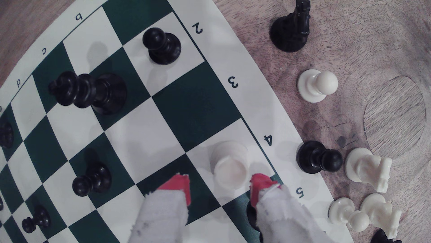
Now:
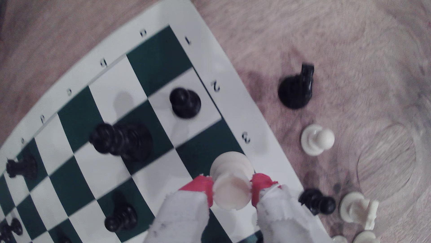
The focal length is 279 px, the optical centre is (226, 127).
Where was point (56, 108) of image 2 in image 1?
[31, 69]
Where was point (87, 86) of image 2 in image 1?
[61, 42]
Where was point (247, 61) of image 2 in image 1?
[233, 0]
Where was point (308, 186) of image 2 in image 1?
[308, 138]
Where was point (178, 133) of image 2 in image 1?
[155, 80]
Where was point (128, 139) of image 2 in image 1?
[95, 88]
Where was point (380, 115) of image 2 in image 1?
[385, 64]
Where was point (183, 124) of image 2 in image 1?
[161, 70]
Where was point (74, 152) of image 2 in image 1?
[47, 112]
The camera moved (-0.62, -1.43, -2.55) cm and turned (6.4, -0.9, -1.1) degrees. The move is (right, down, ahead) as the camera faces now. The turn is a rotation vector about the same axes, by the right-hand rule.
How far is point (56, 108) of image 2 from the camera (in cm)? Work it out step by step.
In image 1: (31, 69)
Lens distortion: too large to triangulate
Depth by eye ≈ 18.6 cm
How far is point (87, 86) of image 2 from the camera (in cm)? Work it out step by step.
In image 1: (61, 42)
Lens distortion: too large to triangulate
Depth by eye ≈ 18.6 cm
